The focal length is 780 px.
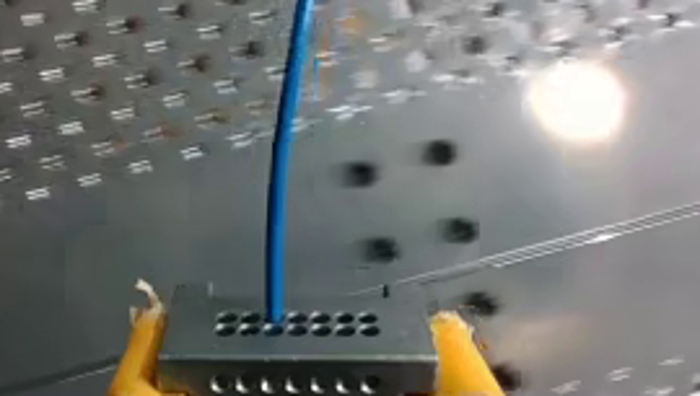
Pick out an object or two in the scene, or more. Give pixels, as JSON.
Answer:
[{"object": "grey connector", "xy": [296, 342]}, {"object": "blue cable", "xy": [283, 128]}]

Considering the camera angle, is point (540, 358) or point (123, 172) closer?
point (123, 172)

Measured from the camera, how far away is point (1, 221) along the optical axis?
11.14 inches

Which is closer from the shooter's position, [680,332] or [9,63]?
[9,63]

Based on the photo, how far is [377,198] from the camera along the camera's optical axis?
0.965ft

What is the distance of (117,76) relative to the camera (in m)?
0.281

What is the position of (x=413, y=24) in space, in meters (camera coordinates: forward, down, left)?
(0.289, -0.063, -0.023)

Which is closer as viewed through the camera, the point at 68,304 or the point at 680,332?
the point at 68,304

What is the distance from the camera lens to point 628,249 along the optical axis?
0.304 m

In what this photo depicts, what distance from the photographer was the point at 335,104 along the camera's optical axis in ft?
0.950

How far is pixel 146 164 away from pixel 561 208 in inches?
6.14

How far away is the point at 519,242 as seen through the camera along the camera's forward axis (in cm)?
30.1

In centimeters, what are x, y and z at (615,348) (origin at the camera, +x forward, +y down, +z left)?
(30.8, 5.8, -10.1)

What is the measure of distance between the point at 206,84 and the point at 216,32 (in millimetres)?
19

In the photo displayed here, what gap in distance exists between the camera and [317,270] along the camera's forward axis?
29.5cm

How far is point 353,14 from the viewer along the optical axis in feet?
0.942

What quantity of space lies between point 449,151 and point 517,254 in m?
0.047

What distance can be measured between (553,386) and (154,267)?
0.526ft
